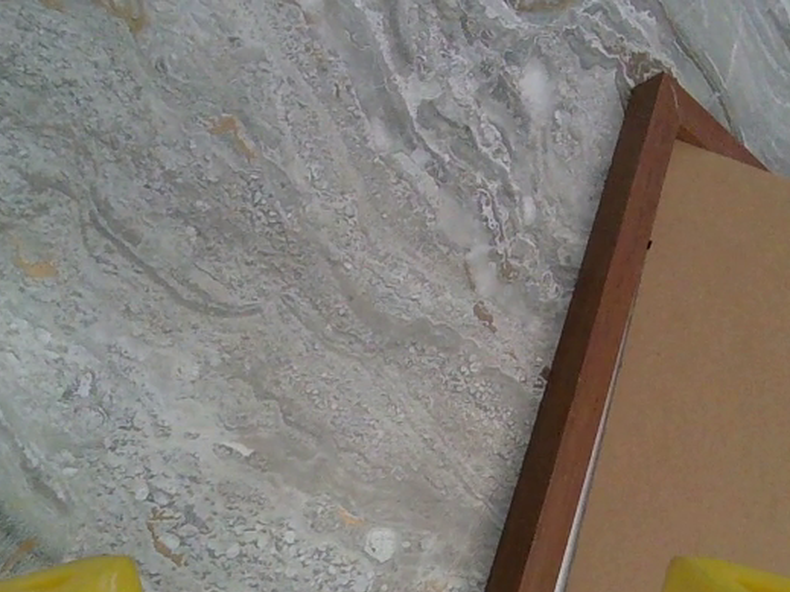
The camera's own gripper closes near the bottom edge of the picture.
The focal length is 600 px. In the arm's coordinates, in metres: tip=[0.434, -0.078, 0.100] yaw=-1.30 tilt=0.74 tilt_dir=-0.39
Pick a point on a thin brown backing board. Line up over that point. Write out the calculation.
Thin brown backing board: at (735, 457)
Where the gripper would land: (256, 523)
Gap right in the image ≈ 0.169 m
Gap up in the image ≈ 0.015 m
Image right, in the arm's axes = (cos(yaw), sin(yaw)) = (cos(-1.30), sin(-1.30)) = (0.267, -0.964)
Image up, in the arm's axes = (-sin(yaw), cos(yaw)) = (0.964, 0.267)
Move = gap right × image right + gap up × image up = 0.169 × (0.267, -0.964) + 0.015 × (0.964, 0.267) = (0.060, -0.159) m
Target = tip + move = (0.434, -0.078) + (0.060, -0.159) = (0.494, -0.237) m
Distance to move = √(0.060² + (-0.159)²) = 0.170 m
Already lined up (within 0.02 m)? 0.170 ≥ 0.02, so no
